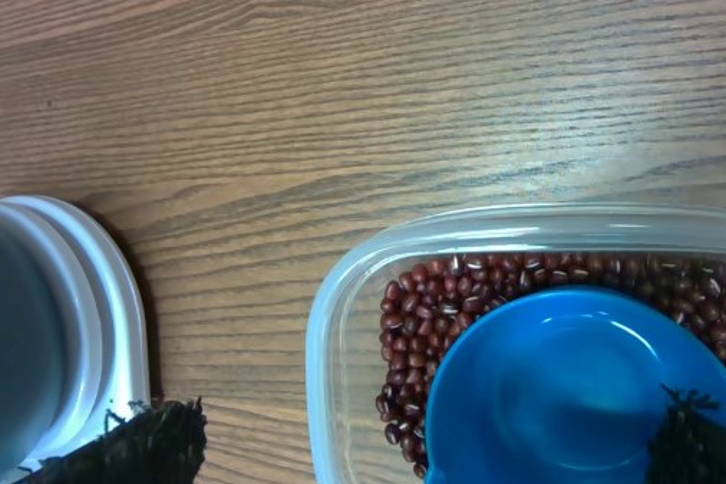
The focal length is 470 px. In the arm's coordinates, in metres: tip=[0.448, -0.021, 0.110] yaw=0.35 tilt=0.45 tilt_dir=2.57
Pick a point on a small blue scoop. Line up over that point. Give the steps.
Small blue scoop: at (547, 401)
Where the gripper would land: (478, 360)
Error right in the picture ≈ 0.020 m
Error up in the picture ≈ -0.016 m
Picture right, in the arm's axes = (cos(yaw), sin(yaw)) = (cos(0.35), sin(0.35)) = (0.939, 0.343)
Picture up, in the arm's axes = (-sin(yaw), cos(yaw)) = (-0.343, 0.939)
Move = error right · picture right + error up · picture up = 0.020 · (0.939, 0.343) + (-0.016) · (-0.343, 0.939) = (0.024, -0.008) m
Goal = tip + move = (0.448, -0.021) + (0.024, -0.008) = (0.472, -0.029) m
Distance to move = √(0.024² + (-0.008)²) = 0.025 m
Lined up to begin with (within 0.02 m)? 0.025 ≥ 0.02, so no
